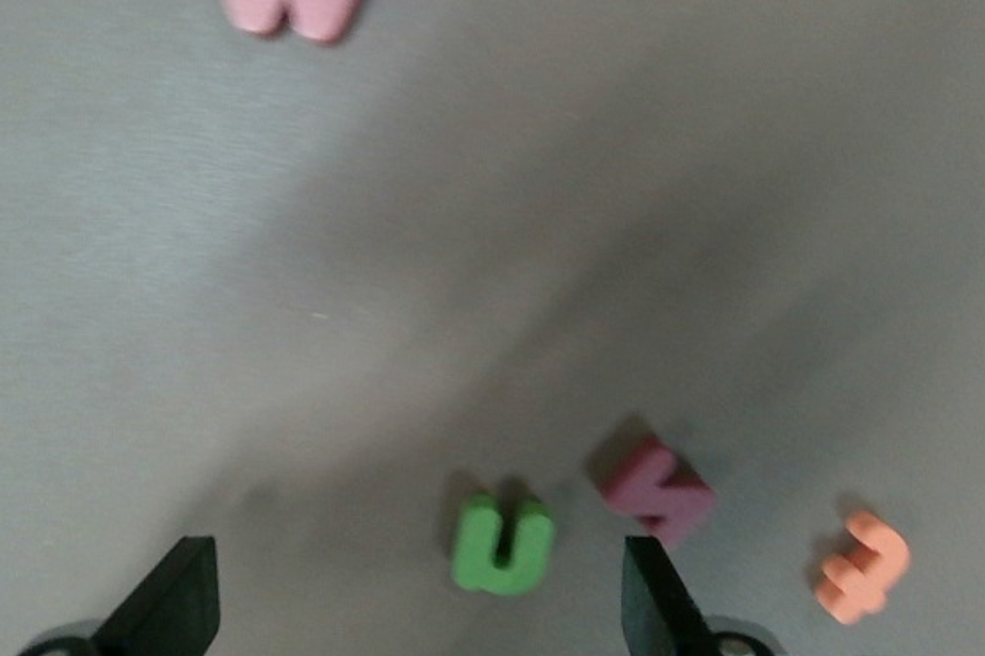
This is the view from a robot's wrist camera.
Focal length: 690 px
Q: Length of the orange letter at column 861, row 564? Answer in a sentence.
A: The true length of the orange letter at column 861, row 564, not its pixel size, is 31 mm.
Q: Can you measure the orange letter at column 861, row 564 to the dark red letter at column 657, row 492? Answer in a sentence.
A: The actual distance between the orange letter at column 861, row 564 and the dark red letter at column 657, row 492 is close to 68 mm.
